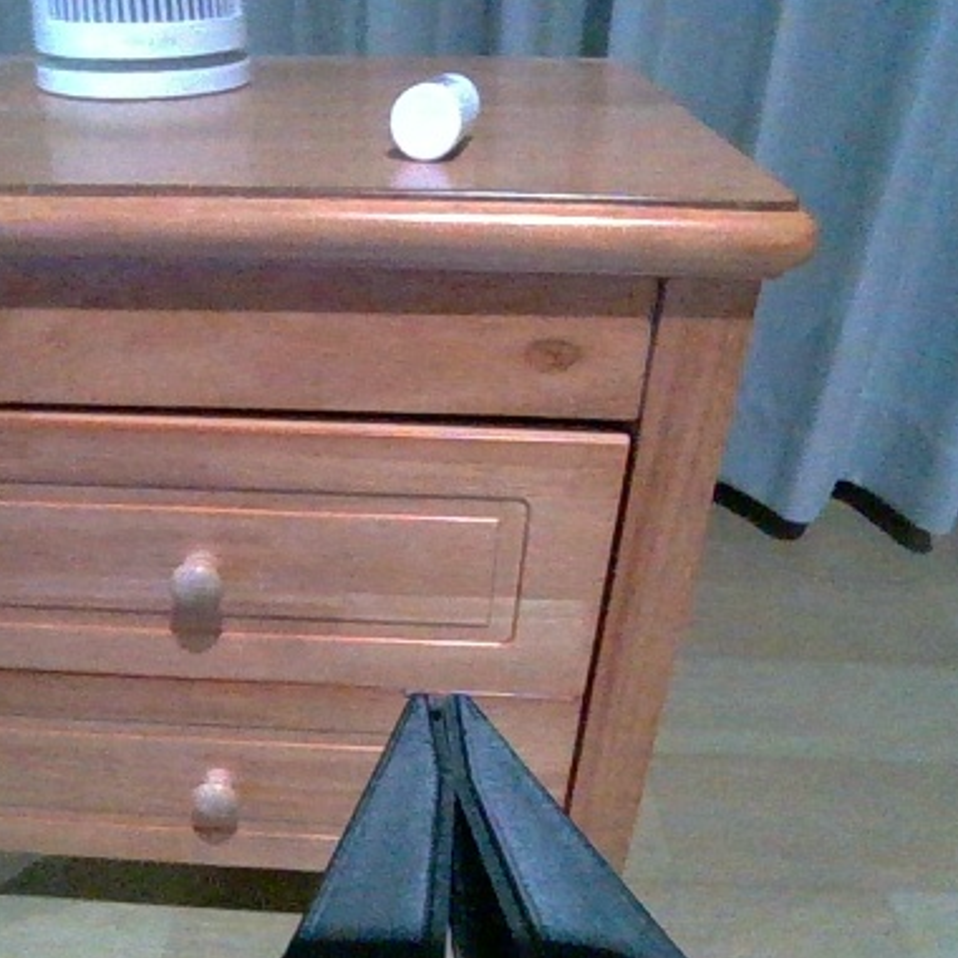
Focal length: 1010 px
how much do we shift the wrist sideways to center the fingers on the bottle
I need it in centimetres. Leave out the unit. Use signs: + is left. Answer: -2.5
How far is it, along the gripper's heading, from the fingertips to the bottle in centimetres? Leave out the unit. Answer: 35.6
Determine the vertical component, in the gripper camera image, of the bottle's offset from the gripper's pointing line. I need it in centimetres. Leave out the unit. Use signs: + is down. Answer: -0.3
